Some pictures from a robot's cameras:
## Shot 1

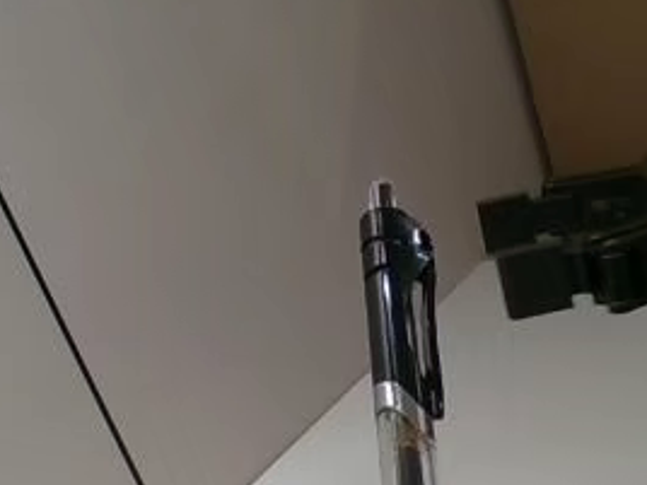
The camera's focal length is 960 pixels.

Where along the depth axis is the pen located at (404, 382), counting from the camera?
About 17.5 centimetres from the camera.
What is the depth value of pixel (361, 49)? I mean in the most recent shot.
73.4 centimetres, roughly.
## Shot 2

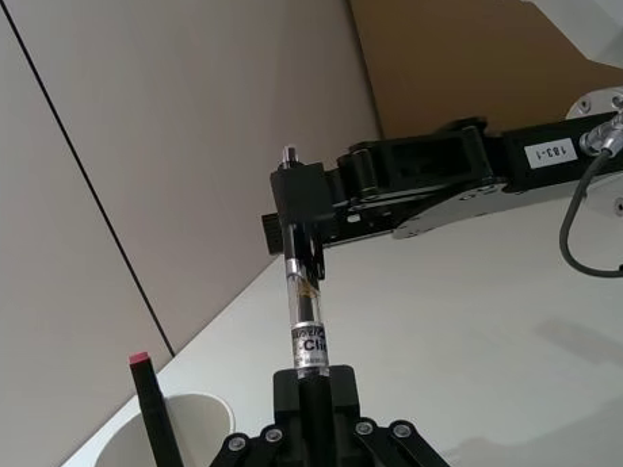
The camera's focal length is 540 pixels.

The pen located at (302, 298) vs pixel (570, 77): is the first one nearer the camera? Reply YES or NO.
YES
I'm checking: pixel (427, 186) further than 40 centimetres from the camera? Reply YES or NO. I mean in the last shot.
NO
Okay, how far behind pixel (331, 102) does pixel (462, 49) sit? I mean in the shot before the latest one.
Estimated 14.5 centimetres.
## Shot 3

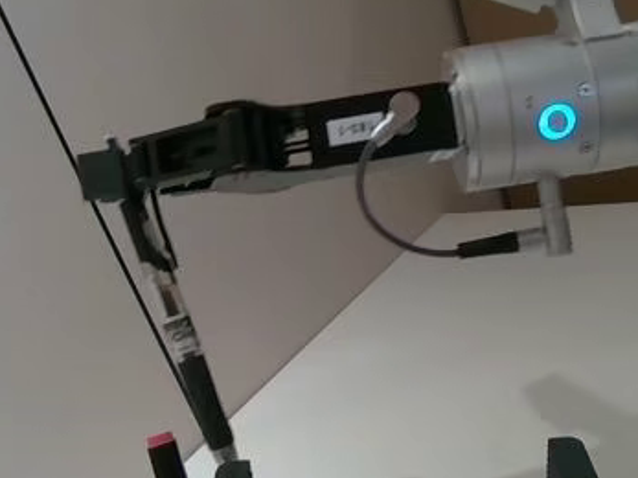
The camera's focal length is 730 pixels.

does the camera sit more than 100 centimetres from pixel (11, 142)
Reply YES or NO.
NO
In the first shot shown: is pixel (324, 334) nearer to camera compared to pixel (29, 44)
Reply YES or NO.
NO
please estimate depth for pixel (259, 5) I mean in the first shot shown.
Roughly 65.1 centimetres from the viewpoint.
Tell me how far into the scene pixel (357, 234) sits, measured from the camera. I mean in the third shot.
Roughly 73.1 centimetres.
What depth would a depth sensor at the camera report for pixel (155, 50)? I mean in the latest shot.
Close to 54.9 centimetres.
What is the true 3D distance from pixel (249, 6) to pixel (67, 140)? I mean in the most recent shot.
It's about 21.5 centimetres.
